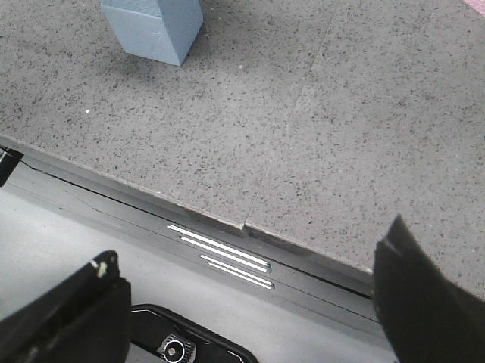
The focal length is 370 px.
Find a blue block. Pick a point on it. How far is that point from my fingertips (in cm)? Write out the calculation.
Where the fingertips would meet: pixel (249, 274), depth ≈ 11.7 cm
Blue block: pixel (154, 29), depth ≈ 31.7 cm
Forward = object depth - fingertip depth = 31.7 - 11.7 = 20.0 cm
Right of the fingertips ≈ -7.6 cm
Down from the fingertips ≈ -15.3 cm
Straight-line distance = √(forward² + right² + down²) = √(20.0² + (-7.6)² + (-15.3)²) = 26.3 cm
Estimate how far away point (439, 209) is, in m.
0.280
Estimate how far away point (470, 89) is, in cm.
31.6
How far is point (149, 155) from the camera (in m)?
0.322
